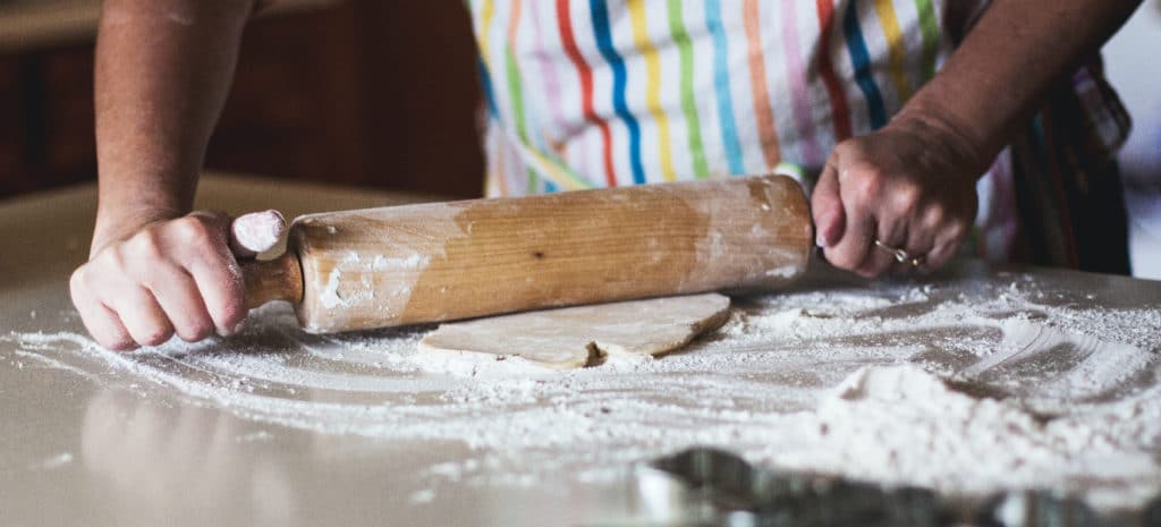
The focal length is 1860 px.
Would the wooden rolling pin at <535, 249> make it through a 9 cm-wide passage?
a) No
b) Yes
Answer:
b)
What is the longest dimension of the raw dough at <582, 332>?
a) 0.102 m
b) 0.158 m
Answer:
b)
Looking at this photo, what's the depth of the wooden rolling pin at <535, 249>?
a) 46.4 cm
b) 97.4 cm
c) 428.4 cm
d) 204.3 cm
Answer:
b)
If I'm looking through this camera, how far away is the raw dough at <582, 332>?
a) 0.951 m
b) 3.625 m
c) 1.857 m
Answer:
a)
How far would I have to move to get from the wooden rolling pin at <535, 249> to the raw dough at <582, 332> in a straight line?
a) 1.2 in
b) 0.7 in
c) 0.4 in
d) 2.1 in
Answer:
d)
